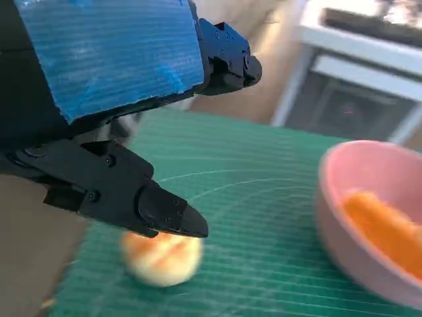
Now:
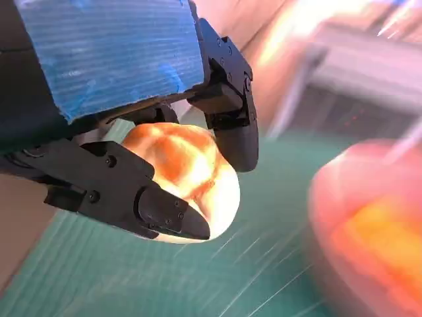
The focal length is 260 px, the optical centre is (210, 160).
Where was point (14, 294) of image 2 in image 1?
[79, 257]
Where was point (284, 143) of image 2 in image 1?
[288, 134]
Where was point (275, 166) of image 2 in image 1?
[281, 154]
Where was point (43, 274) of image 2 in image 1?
[98, 243]
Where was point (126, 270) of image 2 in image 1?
hidden
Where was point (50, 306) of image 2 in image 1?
[109, 267]
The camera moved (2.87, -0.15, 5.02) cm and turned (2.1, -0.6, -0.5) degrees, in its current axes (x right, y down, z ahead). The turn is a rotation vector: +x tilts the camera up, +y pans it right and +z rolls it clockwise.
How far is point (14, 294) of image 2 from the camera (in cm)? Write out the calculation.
Same point in image 1: (79, 257)
Lens distortion: small
Corrected for the turn = (79, 257) rotated by (-2.1, 0.6, 0.5) degrees = (80, 266)
Shift in x = 80 - 14 = 66 px
Pixels from centre = 80 - 210 = -130 px
Depth = (focal length * move right - pixels from centre * move ahead) / shift = (260 * 2.87 - (-130) * 5.02) / 66 = (746.2 - (-652.6)) / 66 = 1398.8 / 66 = 21.2 cm
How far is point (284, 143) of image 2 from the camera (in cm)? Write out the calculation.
Same point in image 1: (288, 134)
Lens distortion: small
Corrected for the turn = (288, 134) rotated by (-2.1, 0.6, 0.5) degrees = (291, 144)
Shift in x = 291 - 284 = 7 px, too small to triangulate
Depth by eye ≈ 43.9 cm
